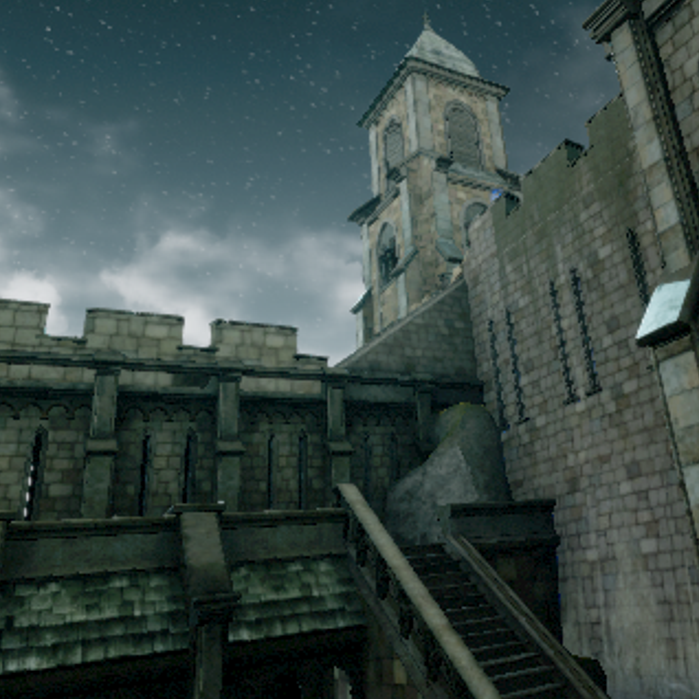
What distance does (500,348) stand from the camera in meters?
21.6

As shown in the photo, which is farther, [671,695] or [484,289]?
[484,289]

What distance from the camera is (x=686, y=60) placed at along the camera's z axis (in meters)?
11.0

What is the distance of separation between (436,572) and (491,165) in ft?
71.7

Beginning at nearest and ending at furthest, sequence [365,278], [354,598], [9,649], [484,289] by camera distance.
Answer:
[9,649] → [354,598] → [484,289] → [365,278]

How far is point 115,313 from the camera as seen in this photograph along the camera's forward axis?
61.3 ft

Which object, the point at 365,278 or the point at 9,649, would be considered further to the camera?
the point at 365,278

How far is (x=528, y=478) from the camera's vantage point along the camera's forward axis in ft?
64.0

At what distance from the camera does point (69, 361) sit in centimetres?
1789

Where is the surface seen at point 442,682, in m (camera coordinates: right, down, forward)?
(1.67, 5.48, 12.31)

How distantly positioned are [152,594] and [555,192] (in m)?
14.1

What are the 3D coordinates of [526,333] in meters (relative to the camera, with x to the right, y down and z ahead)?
(5.32, -0.53, 20.36)

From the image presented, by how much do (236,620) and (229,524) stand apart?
1994mm

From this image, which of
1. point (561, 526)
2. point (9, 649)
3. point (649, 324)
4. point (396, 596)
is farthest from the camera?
point (561, 526)

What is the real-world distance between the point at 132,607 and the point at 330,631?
11.4 ft

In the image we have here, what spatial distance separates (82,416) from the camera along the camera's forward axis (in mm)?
17941

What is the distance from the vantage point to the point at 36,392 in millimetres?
17609

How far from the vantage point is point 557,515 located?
18112 millimetres

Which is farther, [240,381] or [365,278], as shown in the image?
[365,278]

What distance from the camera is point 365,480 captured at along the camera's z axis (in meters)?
20.4

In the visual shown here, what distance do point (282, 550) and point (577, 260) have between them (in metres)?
10.4

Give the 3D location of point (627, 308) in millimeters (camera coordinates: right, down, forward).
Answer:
(6928, -1015, 16533)

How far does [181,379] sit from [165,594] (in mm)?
6186
